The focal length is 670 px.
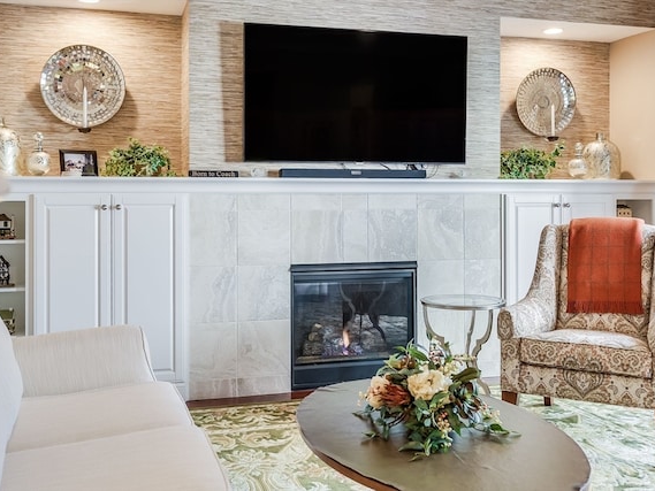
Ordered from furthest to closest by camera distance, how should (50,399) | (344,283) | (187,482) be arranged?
1. (344,283)
2. (50,399)
3. (187,482)

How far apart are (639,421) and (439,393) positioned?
2.02 meters

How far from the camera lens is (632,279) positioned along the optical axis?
3.40 meters

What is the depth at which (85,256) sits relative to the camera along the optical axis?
3668 millimetres

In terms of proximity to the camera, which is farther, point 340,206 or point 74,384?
point 340,206

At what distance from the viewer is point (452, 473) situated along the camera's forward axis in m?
1.73

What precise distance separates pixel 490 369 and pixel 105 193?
267 centimetres

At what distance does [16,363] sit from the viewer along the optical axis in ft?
7.10

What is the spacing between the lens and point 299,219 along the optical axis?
401 centimetres

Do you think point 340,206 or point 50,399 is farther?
point 340,206

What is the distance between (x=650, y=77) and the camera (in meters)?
4.86

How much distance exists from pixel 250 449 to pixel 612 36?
4.10 metres

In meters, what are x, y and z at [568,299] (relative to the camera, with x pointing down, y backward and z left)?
(0.29, -3.55, -1.27)

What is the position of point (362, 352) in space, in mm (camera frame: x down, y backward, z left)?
(680, -4255, -219)

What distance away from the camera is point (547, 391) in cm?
310

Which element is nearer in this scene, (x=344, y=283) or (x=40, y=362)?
(x=40, y=362)

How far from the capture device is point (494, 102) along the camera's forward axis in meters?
4.58

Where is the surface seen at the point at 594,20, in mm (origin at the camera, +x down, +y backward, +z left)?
(-1589, -4746, -1881)

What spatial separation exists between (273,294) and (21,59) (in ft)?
7.00

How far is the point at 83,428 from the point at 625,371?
2226mm

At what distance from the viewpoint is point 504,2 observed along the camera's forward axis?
454 cm

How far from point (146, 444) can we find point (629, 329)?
254cm

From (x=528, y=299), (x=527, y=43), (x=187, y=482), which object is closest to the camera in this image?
(x=187, y=482)
